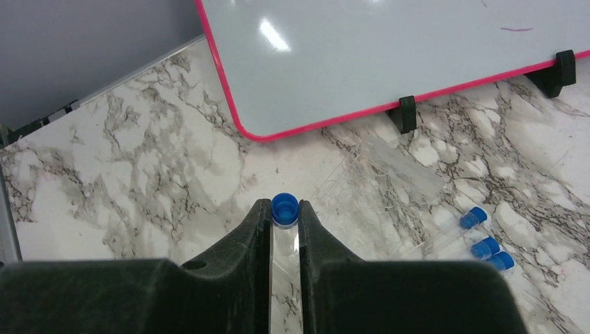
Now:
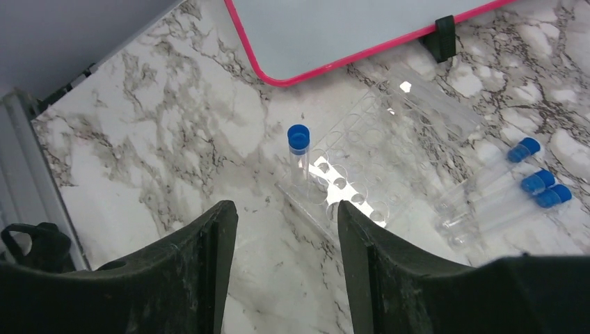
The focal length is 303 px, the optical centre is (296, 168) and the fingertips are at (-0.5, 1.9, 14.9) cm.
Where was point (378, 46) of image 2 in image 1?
[350, 115]
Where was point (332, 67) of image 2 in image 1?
[309, 129]
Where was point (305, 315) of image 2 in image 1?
out of view
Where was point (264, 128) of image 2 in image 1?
[239, 179]
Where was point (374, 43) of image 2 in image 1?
[347, 111]
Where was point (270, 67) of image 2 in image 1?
[250, 123]
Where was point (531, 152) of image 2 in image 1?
[480, 221]
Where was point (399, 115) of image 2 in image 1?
[366, 178]
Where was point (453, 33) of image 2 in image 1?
[414, 110]
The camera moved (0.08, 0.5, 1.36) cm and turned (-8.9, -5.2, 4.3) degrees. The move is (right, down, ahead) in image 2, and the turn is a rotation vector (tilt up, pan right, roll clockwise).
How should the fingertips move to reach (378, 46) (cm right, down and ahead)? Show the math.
Match in image 1: (350, 115)
Lens distortion: small
Corrected for the turn = (350, 115) rotated by (8.9, 5.2, -4.3) degrees = (376, 58)
Parallax in y = 58 - 46 = 12 px
Pixels from centre = 58 - 168 = -110 px
Depth = (focal length * move down - pixels from centre * move ahead) / parallax = (303 * 0.5 - (-110) * 1.36) / 12 = (151.5 - (-149.6)) / 12 = 301.1 / 12 = 25.1 cm
Right of the camera = (x - centre x) * depth / focal length = (378 - 296) * 25.1 / 303 = 6.8 cm
Down from the camera = (y - centre y) * depth / focal length = (46 - 168) * 25.1 / 303 = -10.1 cm
From the fingertips = (right, down, depth) - fingertips = (6.8, -10.1, 25.1) - (-0.5, 1.9, 14.9) = (7.3, -12.0, 10.2) cm
Is that point where the fingertips would close? no
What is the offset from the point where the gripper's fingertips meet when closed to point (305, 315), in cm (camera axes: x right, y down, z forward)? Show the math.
Match in image 1: out of view, so can't triangulate
Estimated depth: about 22.2 cm
Right of the camera = (x - centre x) * depth / focal length = (305 - 296) * 22.2 / 303 = 0.7 cm
Down from the camera = (y - centre y) * depth / focal length = (315 - 168) * 22.2 / 303 = 10.8 cm
From the fingertips = (right, down, depth) - fingertips = (0.7, 10.8, 22.2) - (-0.5, 1.9, 14.9) = (1.2, 8.9, 7.3) cm
Is that point where the fingertips would close? no
